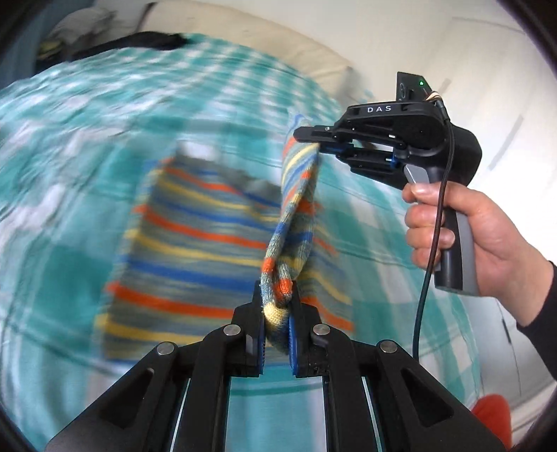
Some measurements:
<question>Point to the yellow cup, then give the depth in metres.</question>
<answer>The camera can't see the yellow cup from here.</answer>
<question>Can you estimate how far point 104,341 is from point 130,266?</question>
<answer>0.067m</answer>
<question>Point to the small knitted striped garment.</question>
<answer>193,251</answer>
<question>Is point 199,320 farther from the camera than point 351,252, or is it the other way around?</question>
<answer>point 351,252</answer>
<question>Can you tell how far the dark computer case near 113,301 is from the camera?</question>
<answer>No dark computer case in view, so I can't say.</answer>
